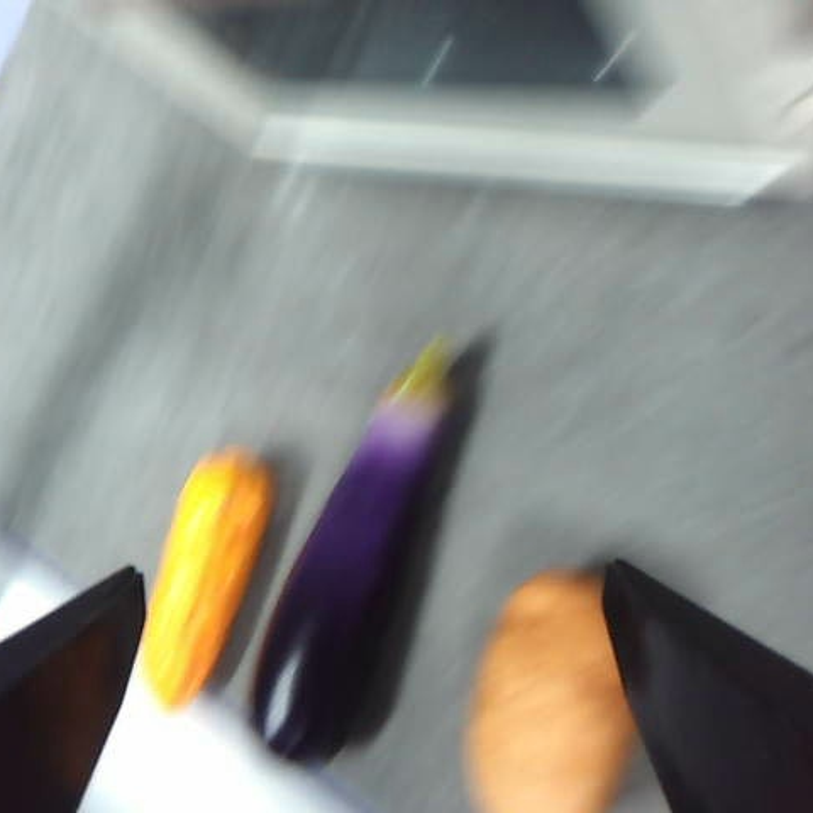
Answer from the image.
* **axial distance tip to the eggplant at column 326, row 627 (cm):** 16.2
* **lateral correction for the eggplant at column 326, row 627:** left
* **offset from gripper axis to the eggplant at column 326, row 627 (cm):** left: 2.1; down: 13.2
